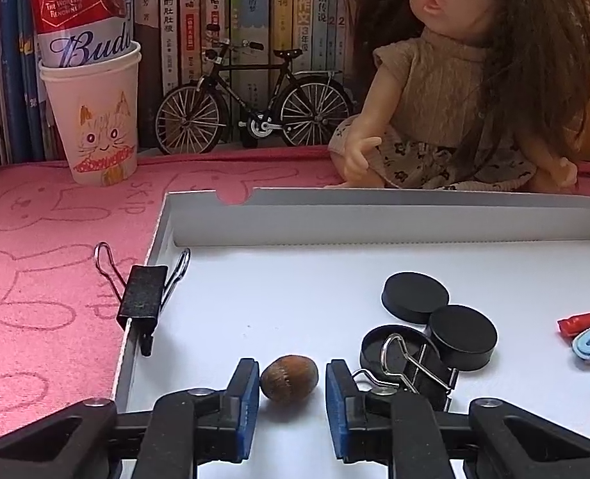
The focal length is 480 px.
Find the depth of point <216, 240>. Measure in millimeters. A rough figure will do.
approximately 266 millimetres
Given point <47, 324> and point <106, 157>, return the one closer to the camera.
point <47, 324>
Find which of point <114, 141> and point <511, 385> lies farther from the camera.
point <114, 141>
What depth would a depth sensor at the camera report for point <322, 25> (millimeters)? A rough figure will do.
approximately 391 millimetres
